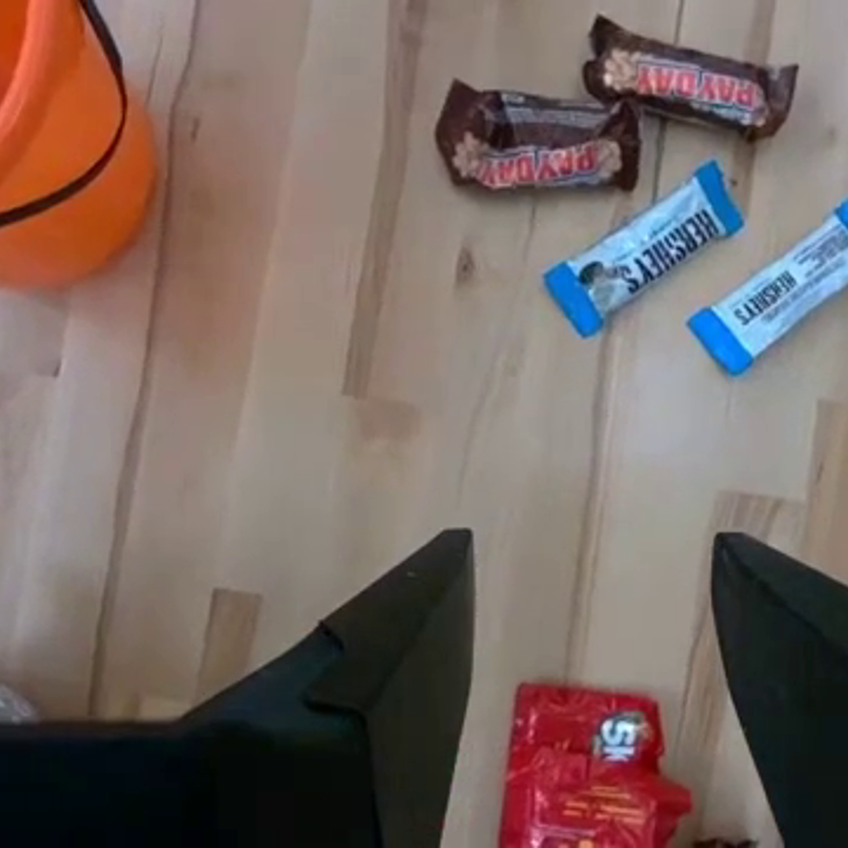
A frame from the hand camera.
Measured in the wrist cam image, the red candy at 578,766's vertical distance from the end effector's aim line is 19.6cm down.
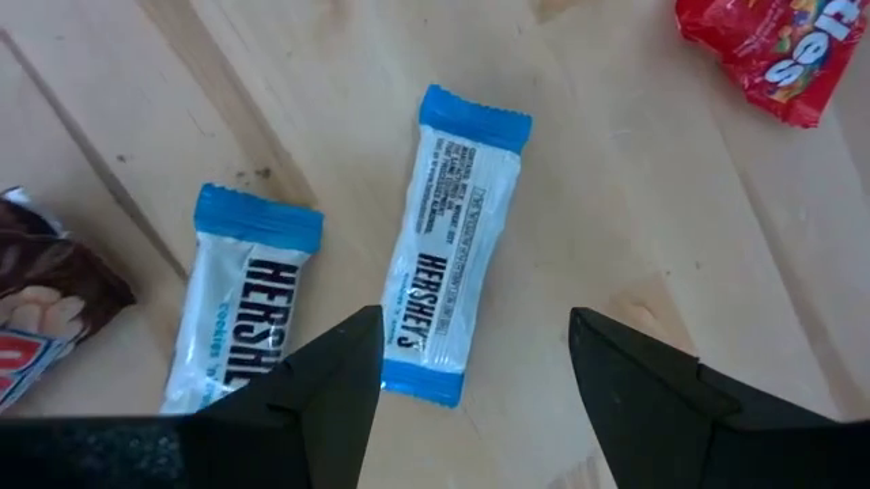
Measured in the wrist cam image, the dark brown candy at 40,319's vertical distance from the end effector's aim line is 0.3cm up.
